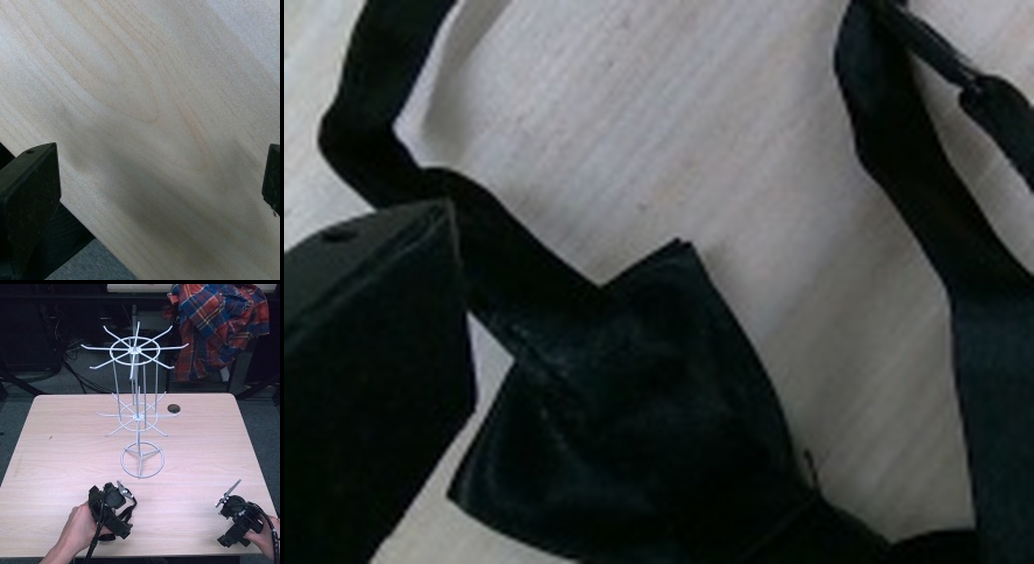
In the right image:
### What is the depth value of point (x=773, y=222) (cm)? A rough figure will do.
about 14 cm

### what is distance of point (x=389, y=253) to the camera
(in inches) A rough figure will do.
about 3 in

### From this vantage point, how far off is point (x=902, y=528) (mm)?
about 133 mm

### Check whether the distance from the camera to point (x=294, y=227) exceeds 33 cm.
nope

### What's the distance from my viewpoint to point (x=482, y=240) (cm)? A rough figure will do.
about 11 cm

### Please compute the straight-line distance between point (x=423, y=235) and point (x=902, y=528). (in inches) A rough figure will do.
about 3 in

